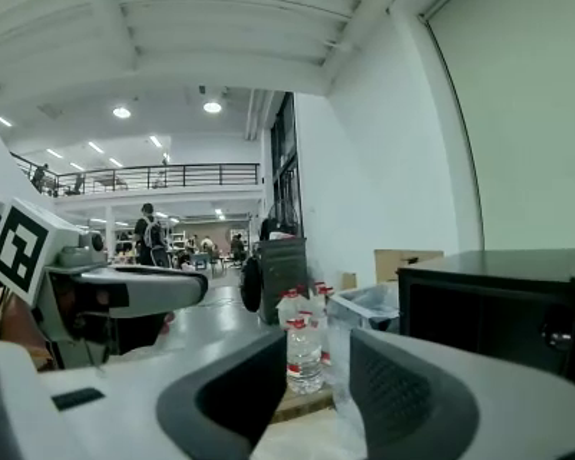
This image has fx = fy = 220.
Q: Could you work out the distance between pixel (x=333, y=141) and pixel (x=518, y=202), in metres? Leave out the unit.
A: 1.68
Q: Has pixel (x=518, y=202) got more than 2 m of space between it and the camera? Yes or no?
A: no
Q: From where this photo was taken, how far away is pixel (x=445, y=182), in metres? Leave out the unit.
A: 0.87
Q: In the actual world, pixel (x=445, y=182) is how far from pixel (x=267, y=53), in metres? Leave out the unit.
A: 1.96
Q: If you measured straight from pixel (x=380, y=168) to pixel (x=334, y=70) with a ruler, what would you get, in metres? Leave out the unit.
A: 1.18
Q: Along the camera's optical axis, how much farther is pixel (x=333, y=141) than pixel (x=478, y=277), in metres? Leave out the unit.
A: 1.74
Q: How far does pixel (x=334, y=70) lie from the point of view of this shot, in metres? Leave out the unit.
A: 1.73
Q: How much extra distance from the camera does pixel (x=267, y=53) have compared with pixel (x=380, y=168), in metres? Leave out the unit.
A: 0.34
